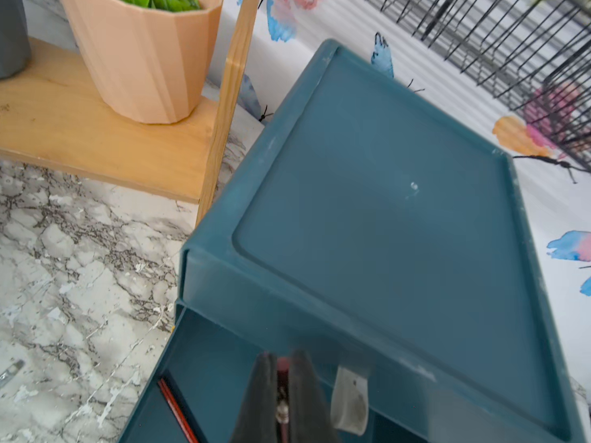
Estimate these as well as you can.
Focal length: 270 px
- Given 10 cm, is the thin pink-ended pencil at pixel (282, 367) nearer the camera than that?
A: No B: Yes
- B: Yes
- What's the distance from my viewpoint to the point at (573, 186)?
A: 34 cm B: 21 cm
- A: 34 cm
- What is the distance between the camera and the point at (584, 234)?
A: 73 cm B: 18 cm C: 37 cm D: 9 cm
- C: 37 cm
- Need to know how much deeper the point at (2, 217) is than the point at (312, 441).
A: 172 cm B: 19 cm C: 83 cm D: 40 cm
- B: 19 cm
